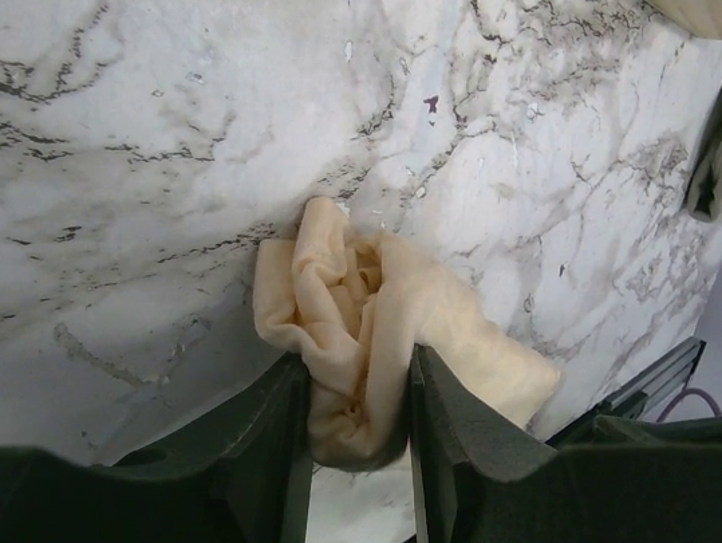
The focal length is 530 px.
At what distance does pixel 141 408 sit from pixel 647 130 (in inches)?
11.74

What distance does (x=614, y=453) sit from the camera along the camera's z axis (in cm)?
3.3

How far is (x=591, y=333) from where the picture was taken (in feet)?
1.161

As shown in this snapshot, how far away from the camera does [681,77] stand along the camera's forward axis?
0.999ft

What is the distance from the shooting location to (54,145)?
100 mm

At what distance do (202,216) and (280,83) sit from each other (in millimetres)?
37

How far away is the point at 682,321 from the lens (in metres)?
0.558

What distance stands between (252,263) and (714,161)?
1.239ft

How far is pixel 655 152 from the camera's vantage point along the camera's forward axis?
31.7cm

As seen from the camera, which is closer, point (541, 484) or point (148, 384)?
point (541, 484)

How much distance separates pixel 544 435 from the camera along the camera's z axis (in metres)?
0.362

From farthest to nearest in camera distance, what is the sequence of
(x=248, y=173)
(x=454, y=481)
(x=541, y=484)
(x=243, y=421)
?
(x=248, y=173) > (x=243, y=421) > (x=454, y=481) > (x=541, y=484)

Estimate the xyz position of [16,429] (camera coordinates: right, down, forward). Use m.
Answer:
(-0.073, 0.034, 0.112)

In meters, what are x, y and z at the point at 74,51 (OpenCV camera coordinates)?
(-0.051, -0.039, 0.097)

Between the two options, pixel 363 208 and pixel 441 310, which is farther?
pixel 363 208

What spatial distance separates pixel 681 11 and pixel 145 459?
28.8 cm

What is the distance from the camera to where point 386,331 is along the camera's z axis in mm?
127

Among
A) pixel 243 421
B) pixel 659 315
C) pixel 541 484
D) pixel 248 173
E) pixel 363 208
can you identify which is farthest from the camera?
pixel 659 315

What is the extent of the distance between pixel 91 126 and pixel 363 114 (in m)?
0.071

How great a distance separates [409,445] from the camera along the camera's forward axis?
5.62 inches

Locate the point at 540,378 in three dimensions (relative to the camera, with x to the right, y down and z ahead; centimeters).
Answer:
(5.9, 3.5, 17.0)

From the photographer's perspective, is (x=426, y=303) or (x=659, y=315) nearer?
(x=426, y=303)

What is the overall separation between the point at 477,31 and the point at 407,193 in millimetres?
56
